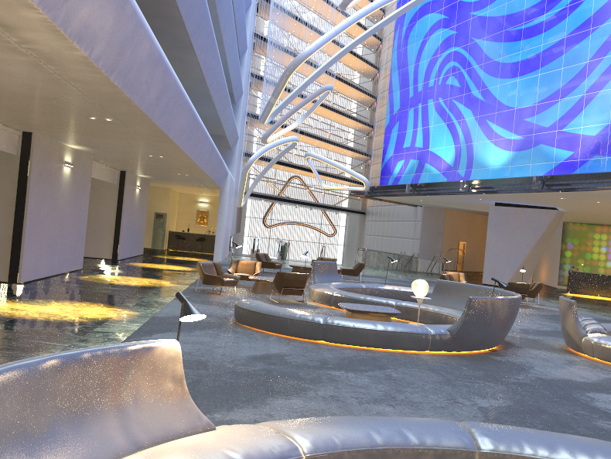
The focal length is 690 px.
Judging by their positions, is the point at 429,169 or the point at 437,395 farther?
the point at 429,169

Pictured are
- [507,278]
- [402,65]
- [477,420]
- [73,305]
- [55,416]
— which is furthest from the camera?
[402,65]

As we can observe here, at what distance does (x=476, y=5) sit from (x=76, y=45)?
3046 cm

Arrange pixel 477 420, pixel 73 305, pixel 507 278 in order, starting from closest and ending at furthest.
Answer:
pixel 477 420 → pixel 73 305 → pixel 507 278

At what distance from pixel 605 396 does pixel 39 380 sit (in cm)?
776

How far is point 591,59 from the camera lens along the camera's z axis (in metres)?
26.3

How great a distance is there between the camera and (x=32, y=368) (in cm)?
355

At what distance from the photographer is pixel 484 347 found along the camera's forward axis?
38.6 ft

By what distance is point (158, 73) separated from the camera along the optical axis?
10536mm

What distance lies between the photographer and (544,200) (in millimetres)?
30363

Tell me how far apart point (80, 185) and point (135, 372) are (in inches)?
652

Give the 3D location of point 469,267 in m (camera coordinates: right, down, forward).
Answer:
(12.09, 2.79, 50.43)

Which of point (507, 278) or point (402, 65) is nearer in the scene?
point (507, 278)

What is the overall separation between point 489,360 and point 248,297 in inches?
297

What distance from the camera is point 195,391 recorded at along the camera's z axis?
7.24 m

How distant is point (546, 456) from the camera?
16.1 ft

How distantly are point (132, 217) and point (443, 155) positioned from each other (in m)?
16.4

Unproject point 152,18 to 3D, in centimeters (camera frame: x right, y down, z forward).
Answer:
(-384, -528, 1719)

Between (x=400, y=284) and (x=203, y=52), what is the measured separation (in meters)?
13.7

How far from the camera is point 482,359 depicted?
11073mm

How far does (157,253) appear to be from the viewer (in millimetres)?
33977

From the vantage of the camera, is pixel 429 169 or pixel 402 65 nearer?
pixel 429 169

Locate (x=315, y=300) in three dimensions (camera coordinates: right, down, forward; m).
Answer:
(0.26, 1.78, 17.17)
